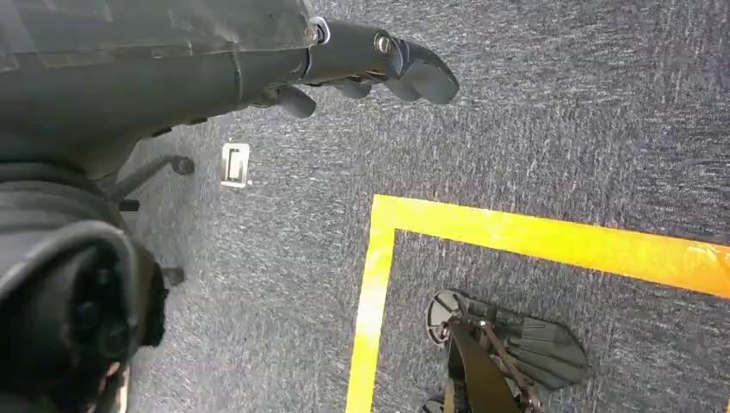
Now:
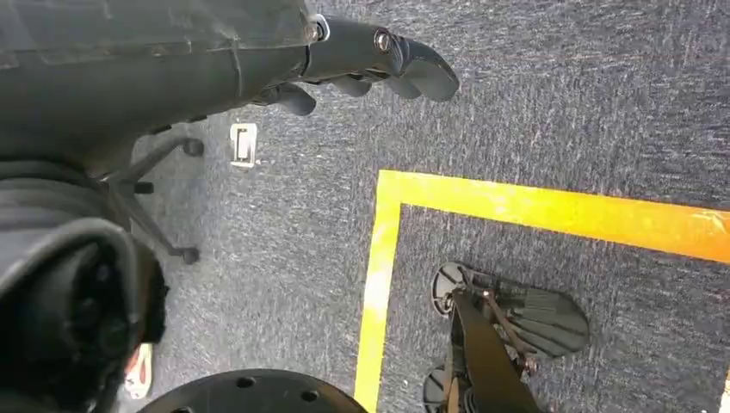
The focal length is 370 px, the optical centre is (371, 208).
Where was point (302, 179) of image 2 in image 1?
[295, 201]
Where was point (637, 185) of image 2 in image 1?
[632, 216]
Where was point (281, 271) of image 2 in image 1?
[269, 295]
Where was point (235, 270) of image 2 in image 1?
[222, 292]
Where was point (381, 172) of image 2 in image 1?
[376, 197]
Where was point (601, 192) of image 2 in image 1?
[597, 222]
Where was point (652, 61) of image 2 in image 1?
[644, 97]
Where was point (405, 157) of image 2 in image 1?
[401, 182]
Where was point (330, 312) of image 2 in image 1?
[321, 338]
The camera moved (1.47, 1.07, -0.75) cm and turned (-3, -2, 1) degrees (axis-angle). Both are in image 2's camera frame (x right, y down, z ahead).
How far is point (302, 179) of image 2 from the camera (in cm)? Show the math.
Same point in image 1: (295, 201)
Lens distortion: small
With the camera's turn undone = (295, 201) rotated by (3, 2, -1) degrees = (308, 183)
Disparity in x = 308 − 302 = 6 px, too small to triangulate
Depth ≈ 88.3 cm
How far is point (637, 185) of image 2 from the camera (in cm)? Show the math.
Same point in image 1: (632, 216)
Lens distortion: small
With the camera's turn undone = (632, 216) rotated by (3, 2, -1) degrees = (652, 192)
Disparity in x = 652 − 637 = 15 px
Pixels from centre = 652 − 371 = 281 px
Depth = (focal length × move right − pixels from centre × move ahead) / disparity = (370 × 1.47 − 281 × (-0.75)) / 15 = (543.9 − (-210.75)) / 15 = 754.65 / 15 = 50.3 cm
